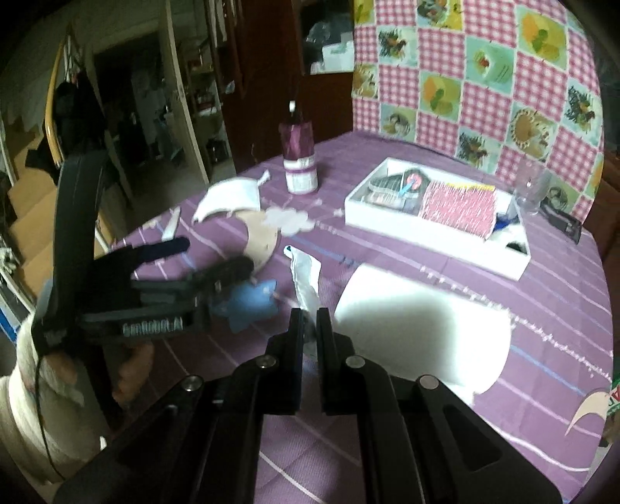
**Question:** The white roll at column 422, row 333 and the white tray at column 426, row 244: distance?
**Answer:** 16.9 cm.

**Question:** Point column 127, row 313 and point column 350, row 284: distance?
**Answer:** 15.2 cm.

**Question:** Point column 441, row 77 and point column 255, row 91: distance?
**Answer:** 92.2 cm.

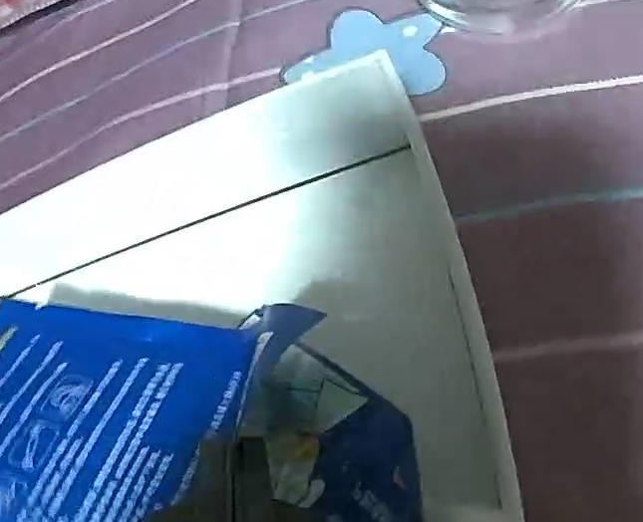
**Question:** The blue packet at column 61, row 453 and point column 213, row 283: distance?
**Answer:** 7.4 cm.

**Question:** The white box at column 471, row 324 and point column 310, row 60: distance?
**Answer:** 15.4 cm.

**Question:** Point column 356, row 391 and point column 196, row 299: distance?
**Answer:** 8.3 cm.

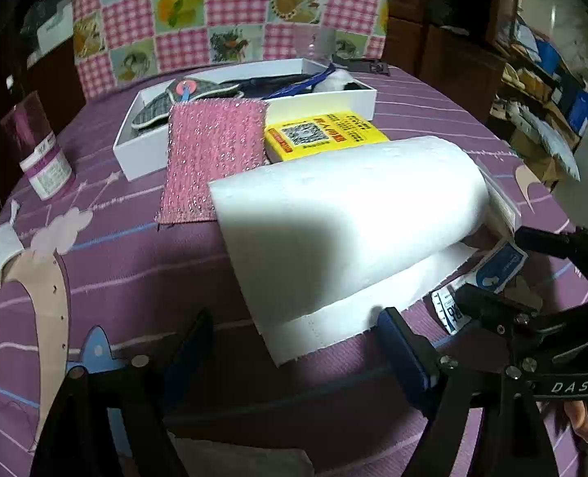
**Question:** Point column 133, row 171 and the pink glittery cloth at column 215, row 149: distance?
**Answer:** 9.6 cm.

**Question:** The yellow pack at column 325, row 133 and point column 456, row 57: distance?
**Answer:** 68.4 cm.

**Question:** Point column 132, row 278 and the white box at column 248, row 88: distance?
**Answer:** 26.6 cm.

